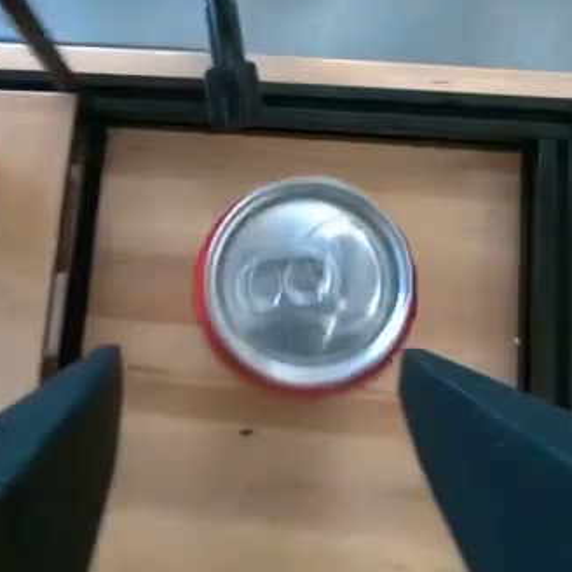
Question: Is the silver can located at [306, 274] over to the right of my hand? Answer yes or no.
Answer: yes

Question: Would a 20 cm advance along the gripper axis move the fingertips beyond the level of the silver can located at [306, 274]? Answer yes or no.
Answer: yes

